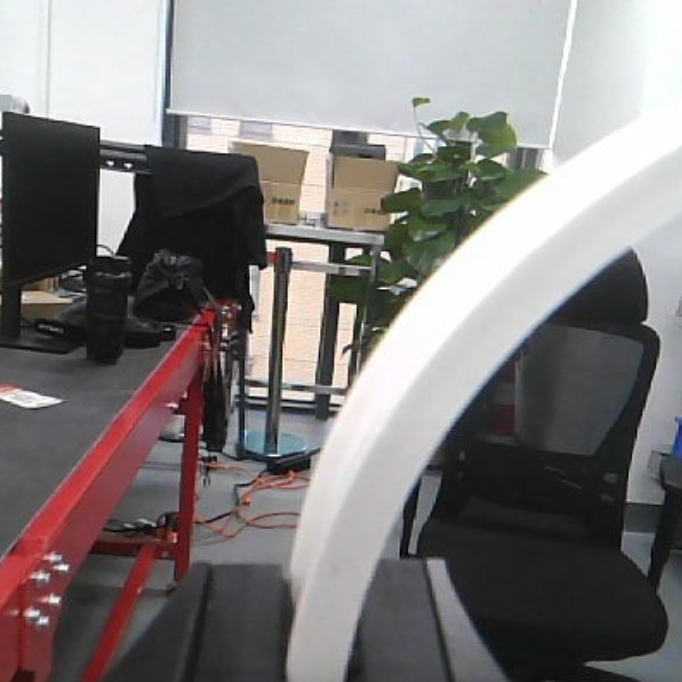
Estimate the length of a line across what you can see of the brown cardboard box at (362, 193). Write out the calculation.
True size ≈ 20.8 cm
Edge pixels: (329, 192), (383, 194)
Apparent size = √((383 - 329)² + (194 - 192)²) = 54 px
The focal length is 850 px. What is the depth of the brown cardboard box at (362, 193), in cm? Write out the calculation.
Distance from the camera = focal length × true size / apparent size = 850 × 20.8 / 54 = 327.4 cm
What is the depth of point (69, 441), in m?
1.25
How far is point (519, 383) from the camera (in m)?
2.04
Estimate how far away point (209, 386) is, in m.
2.22
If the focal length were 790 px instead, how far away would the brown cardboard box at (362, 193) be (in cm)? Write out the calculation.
Distance from the camera = focal length × true size / apparent size = 790 × 20.8 / 54 = 304.3 cm
